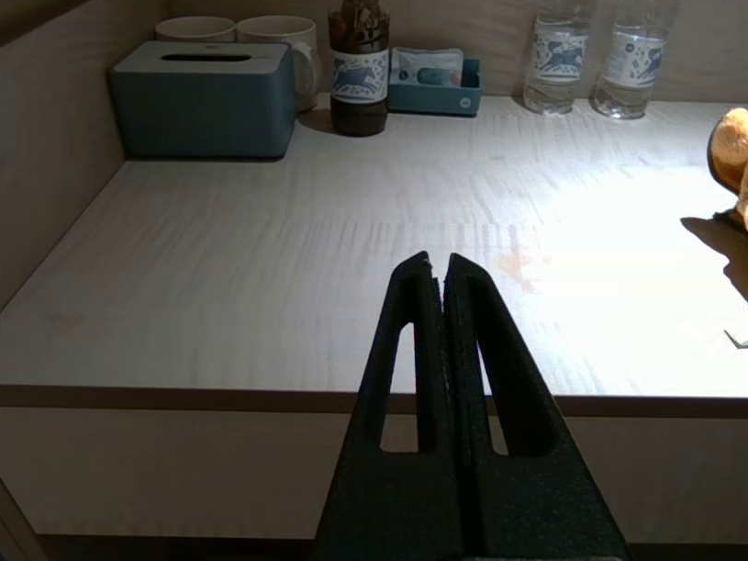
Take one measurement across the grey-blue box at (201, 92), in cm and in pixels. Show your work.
True span ≈ 11.8 cm
Edge pixels: (201, 156), (202, 43)
Span in pixels = √((202 - 201)² + (156 - 43)²) = 113 px
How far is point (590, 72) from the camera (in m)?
0.75
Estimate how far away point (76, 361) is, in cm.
38.3
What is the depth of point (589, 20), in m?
0.69
